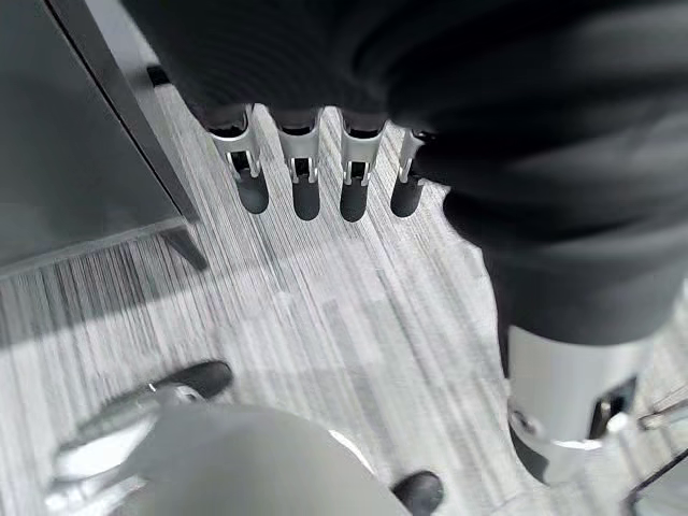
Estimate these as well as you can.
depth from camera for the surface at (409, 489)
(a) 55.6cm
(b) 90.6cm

a

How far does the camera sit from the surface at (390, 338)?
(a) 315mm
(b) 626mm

b

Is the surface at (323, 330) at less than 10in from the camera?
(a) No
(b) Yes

a

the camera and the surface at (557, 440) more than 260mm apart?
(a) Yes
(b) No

b

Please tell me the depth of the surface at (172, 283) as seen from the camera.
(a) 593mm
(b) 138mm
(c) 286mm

a

